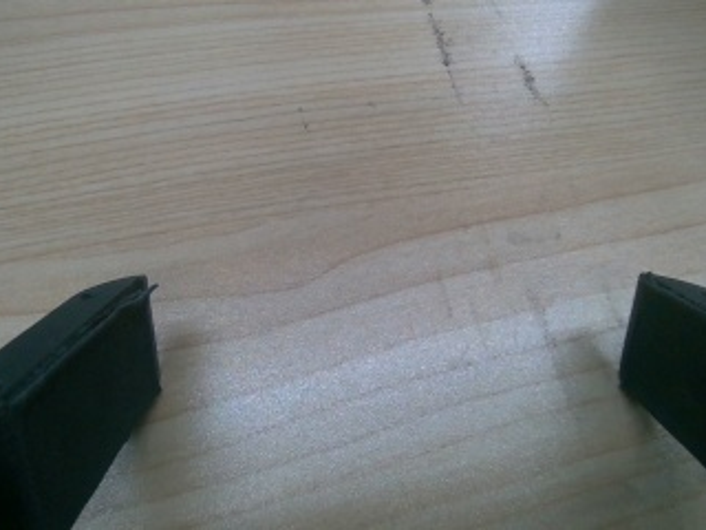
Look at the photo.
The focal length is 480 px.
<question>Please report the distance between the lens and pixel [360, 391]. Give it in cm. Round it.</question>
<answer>10 cm</answer>
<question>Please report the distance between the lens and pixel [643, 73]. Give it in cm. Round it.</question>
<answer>14 cm</answer>
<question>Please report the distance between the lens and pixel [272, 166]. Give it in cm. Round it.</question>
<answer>12 cm</answer>
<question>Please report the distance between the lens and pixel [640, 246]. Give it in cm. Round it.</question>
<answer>12 cm</answer>
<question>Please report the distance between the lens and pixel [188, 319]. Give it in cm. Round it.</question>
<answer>11 cm</answer>
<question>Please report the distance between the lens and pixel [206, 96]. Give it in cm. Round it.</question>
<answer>13 cm</answer>
